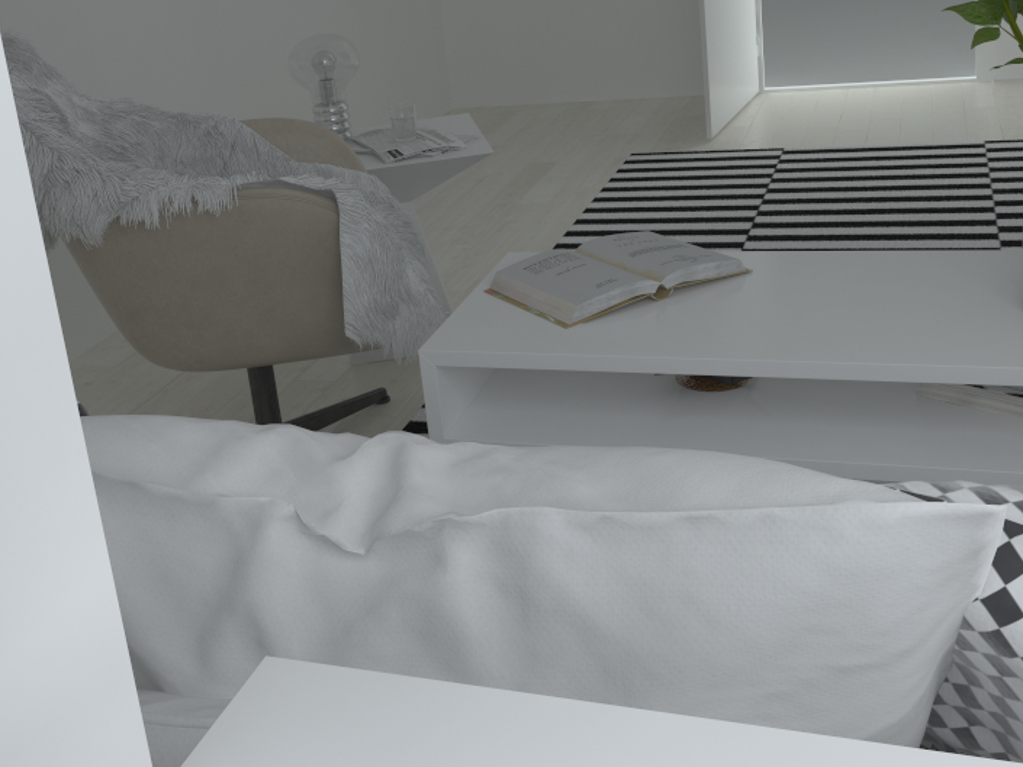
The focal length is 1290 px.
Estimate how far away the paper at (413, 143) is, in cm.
315.8
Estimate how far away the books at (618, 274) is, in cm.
199.9
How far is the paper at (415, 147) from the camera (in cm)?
315.9
